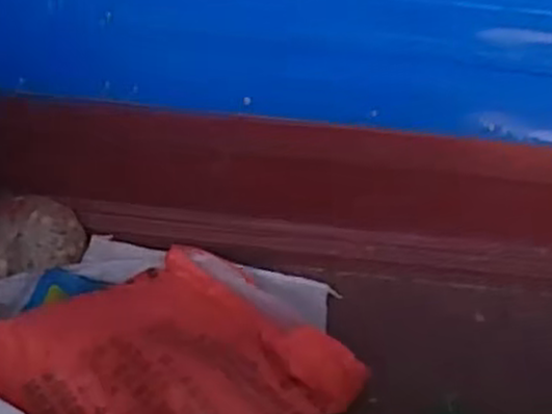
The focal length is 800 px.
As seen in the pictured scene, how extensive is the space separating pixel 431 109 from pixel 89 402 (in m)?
0.763

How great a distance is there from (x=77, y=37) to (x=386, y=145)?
697 mm

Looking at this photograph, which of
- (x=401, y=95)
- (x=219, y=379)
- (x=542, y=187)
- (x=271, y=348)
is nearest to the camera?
(x=219, y=379)

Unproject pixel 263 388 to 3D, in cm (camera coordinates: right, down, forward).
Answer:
(-2.0, 26.0, 115.1)

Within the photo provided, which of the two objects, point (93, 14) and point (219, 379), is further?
point (93, 14)

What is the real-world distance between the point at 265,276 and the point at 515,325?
1.531 feet

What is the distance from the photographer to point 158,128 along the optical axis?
165.5cm

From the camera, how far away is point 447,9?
1.307 metres

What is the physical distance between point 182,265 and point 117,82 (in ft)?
1.114

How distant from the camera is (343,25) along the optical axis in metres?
1.324

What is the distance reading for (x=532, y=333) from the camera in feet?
4.851

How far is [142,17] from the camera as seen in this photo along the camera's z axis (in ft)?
4.316

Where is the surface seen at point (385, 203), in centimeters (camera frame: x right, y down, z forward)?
(23.1, -0.8, 174.8)

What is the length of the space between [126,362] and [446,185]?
89.0 centimetres

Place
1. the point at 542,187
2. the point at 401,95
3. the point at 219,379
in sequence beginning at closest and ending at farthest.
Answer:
the point at 219,379 → the point at 401,95 → the point at 542,187

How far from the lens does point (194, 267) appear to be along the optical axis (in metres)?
1.320

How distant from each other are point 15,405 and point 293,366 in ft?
1.365

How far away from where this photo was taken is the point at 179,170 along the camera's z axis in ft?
5.581

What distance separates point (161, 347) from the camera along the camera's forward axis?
3.593 ft

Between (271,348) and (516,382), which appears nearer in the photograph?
(271,348)

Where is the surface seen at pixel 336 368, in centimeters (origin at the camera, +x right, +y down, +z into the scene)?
(8.6, 23.7, 118.7)

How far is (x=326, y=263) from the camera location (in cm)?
152.0
